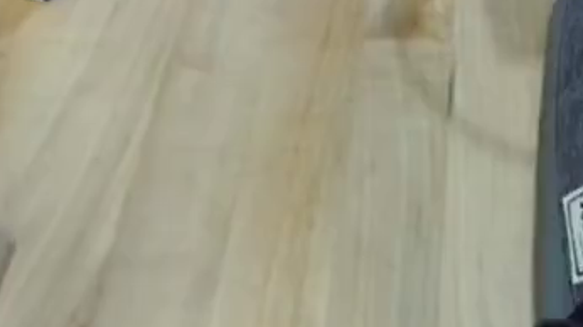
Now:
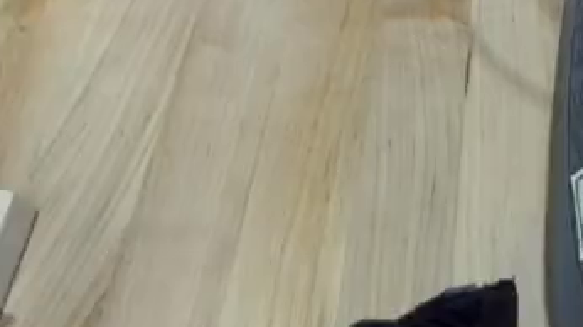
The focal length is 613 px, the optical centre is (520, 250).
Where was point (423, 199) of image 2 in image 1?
[409, 224]
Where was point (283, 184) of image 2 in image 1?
[266, 211]
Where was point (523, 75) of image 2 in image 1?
[507, 95]
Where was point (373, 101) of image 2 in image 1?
[356, 125]
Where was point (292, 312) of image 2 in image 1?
out of view
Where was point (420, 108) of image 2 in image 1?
[404, 131]
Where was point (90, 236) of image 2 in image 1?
[67, 268]
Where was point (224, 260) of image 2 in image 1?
[206, 290]
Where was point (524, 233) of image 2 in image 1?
[511, 257]
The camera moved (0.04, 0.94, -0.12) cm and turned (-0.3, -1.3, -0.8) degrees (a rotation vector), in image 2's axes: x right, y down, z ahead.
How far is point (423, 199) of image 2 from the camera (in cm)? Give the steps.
Match in image 1: (409, 224)
Lens distortion: small
Without the rotation = (409, 224) rotated by (0.3, 1.3, 0.8) degrees = (424, 219)
Disparity in y = 219 − 199 = 20 px
Pixels from centre = 219 − 250 = -31 px
Depth = (focal length × move down − pixels from centre × move ahead) / disparity = (613 × 0.94 − (-31) × (-0.12)) / 20 = (576.22 − 3.72) / 20 = 572.5 / 20 = 28.6 cm
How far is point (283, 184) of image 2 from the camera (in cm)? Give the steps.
Match in image 1: (266, 211)
Lens distortion: small
Without the rotation = (266, 211) rotated by (0.3, 1.3, 0.8) degrees = (283, 205)
Disparity in y = 205 − 184 = 21 px
Pixels from centre = 205 − 250 = -45 px
Depth = (focal length × move down − pixels from centre × move ahead) / disparity = (613 × 0.94 − (-45) × (-0.12)) / 21 = (576.22 − 5.4) / 21 = 570.82 / 21 = 27.2 cm
